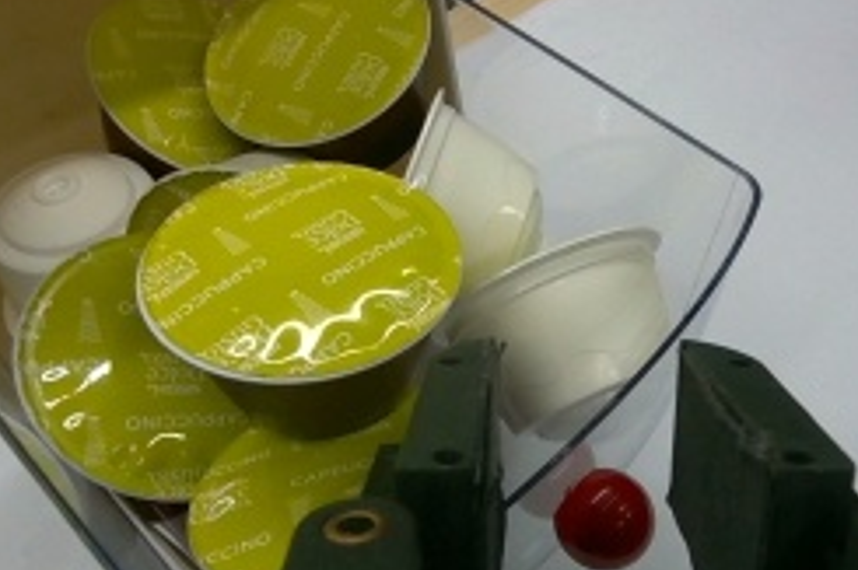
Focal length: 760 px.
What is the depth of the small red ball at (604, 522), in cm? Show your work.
Actual size ≈ 1.4 cm
Edges: (579, 562), (633, 480)
Size in the image = √((633 - 579)² + (562 - 480)²) = 98 px
Distance from the camera = focal length · actual size / size in the image = 760 · 1.4 / 98 = 10.9 cm
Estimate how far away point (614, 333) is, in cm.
13.5
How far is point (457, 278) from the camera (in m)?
0.121
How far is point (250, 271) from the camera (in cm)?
12.5
